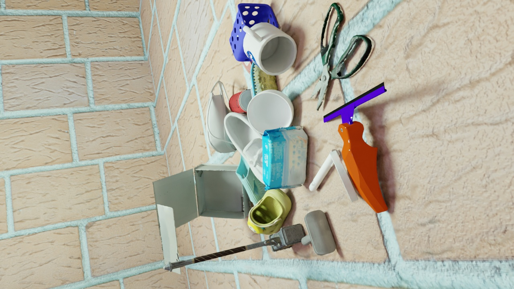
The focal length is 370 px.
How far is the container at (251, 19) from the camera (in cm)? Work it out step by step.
Opposite edges: (250, 3), (250, 61)
Actual size parallel to the image plane ≈ 14.1 cm
Apparent size = 61 - 3 = 58 px
Depth = focal length · actual size / apparent size = 370 · 14.1 / 58 = 89.9 cm
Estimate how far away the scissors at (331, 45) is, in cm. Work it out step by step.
Opposite edges: (335, 2), (318, 110)
Actual size parallel to the image plane ≈ 19.5 cm
Apparent size = √((335 - 318)² + (110 - 2)²) = 109 px
Depth = focal length · actual size / apparent size = 370 · 19.5 / 109 = 66.2 cm
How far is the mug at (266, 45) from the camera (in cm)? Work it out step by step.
Opposite edges: (243, 48), (297, 48)
Actual size parallel to the image plane ≈ 11.8 cm
Apparent size = 297 - 243 = 54 px
Depth = focal length · actual size / apparent size = 370 · 11.8 / 54 = 80.9 cm
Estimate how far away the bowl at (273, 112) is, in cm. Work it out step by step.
Opposite edges: (246, 112), (294, 112)
Actual size parallel to the image plane ≈ 10.8 cm
Apparent size = 294 - 246 = 48 px
Depth = focal length · actual size / apparent size = 370 · 10.8 / 48 = 83.3 cm
